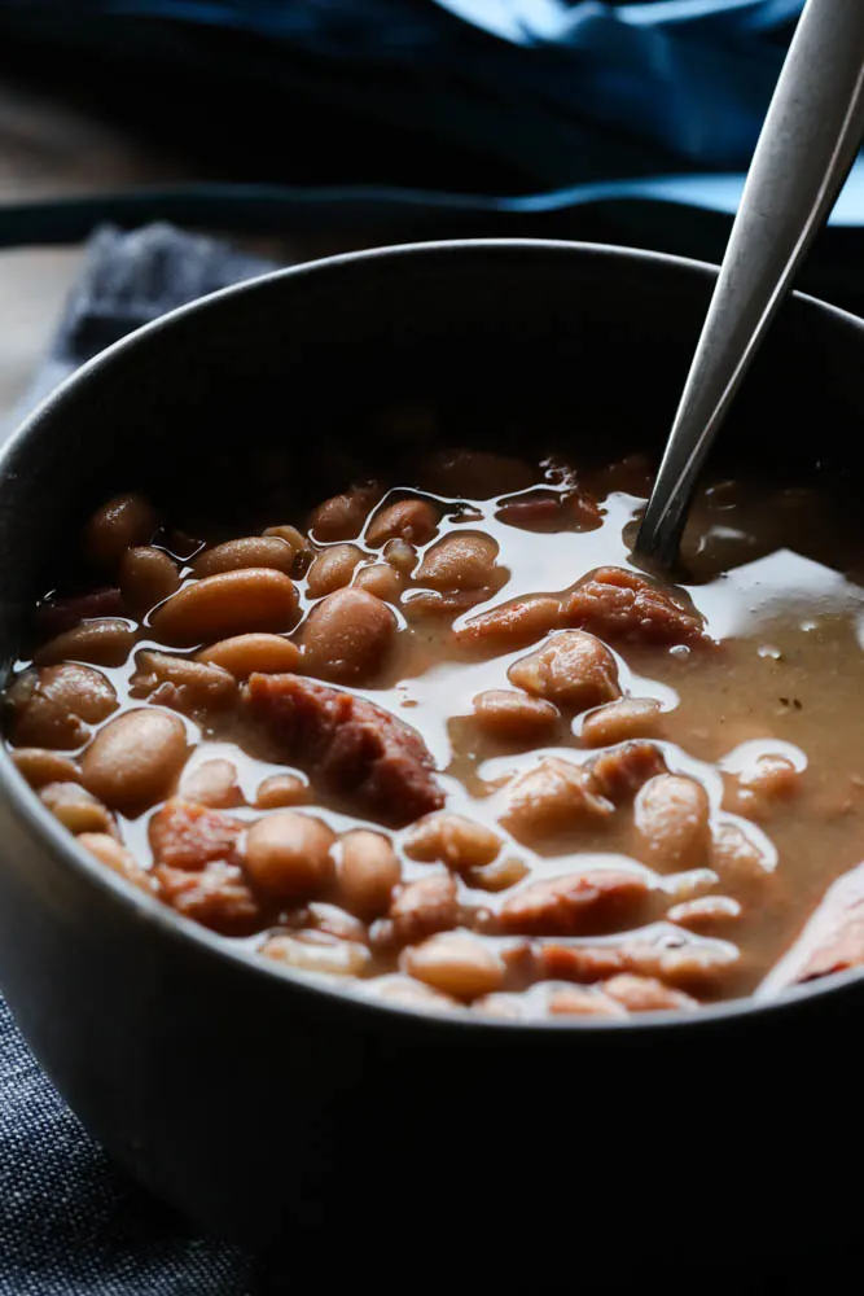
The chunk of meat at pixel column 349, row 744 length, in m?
0.029 m

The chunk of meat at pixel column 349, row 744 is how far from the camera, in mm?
339 mm

